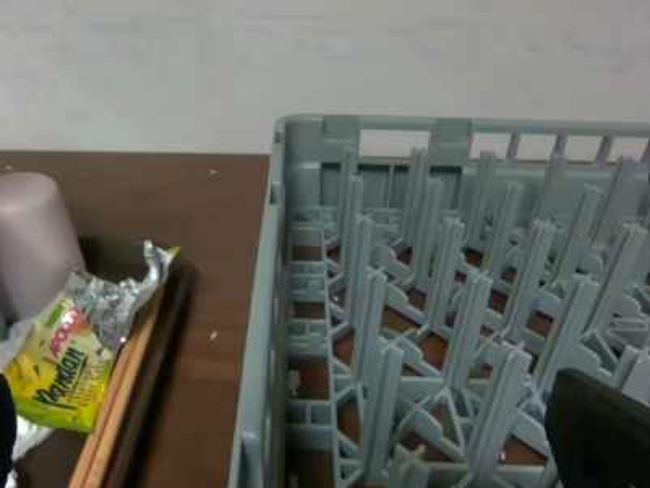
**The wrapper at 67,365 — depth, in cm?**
approximately 29.2 cm

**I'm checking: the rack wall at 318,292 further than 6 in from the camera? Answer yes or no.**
yes

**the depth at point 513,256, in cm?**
approximately 41.7 cm

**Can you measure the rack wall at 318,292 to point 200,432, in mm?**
approximately 126 mm

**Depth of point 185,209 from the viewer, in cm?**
approximately 48.9 cm

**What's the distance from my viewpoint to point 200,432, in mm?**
approximately 286 mm

